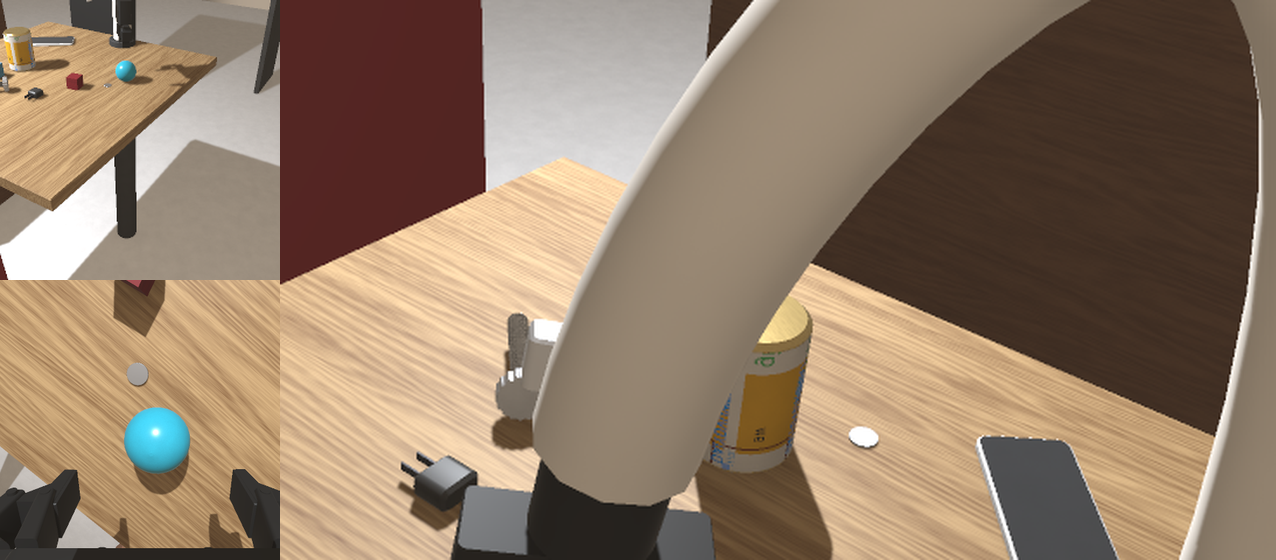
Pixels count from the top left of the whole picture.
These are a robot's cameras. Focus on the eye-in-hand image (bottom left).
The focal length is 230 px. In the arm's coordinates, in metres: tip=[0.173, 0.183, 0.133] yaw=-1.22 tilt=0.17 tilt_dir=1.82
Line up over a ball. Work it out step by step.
Ball: at (157, 440)
Going straight down, the gripper lands at: (164, 450)
Offset right in the picture ≈ -0.007 m
Offset up in the picture ≈ 0.008 m
Picture right, in the arm's axes = (cos(yaw), sin(yaw)) = (cos(-1.22), sin(-1.22)) = (0.344, -0.939)
Picture up, in the arm's axes = (-sin(yaw), cos(yaw)) = (0.939, 0.344)
Move = offset right × picture right + offset up × picture up = -0.007 × (0.344, -0.939) + 0.008 × (0.939, 0.344) = (0.005, 0.009) m
Target = tip + move = (0.173, 0.183) + (0.005, 0.009) = (0.178, 0.192) m
Distance to move = √(0.005² + 0.009²) = 0.010 m
Lined up to begin with (within 0.02 m)? 0.010 < 0.02, so yes
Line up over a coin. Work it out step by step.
Coin: at (137, 374)
Going straight down, the gripper lands at: (164, 450)
Offset right in the picture ≈ -0.033 m
Offset up in the picture ≈ 0.050 m
Picture right, in the arm's axes = (cos(yaw), sin(yaw)) = (cos(-1.22), sin(-1.22)) = (0.344, -0.939)
Picture up, in the arm's axes = (-sin(yaw), cos(yaw)) = (0.939, 0.344)
Move = offset right × picture right + offset up × picture up = -0.033 × (0.344, -0.939) + 0.050 × (0.939, 0.344) = (0.036, 0.048) m
Target = tip + move = (0.173, 0.183) + (0.036, 0.048) = (0.209, 0.231) m
Distance to move = √(0.036² + 0.048²) = 0.060 m
Lined up to begin with (within 0.02 m)? 0.060 ≥ 0.02, so no
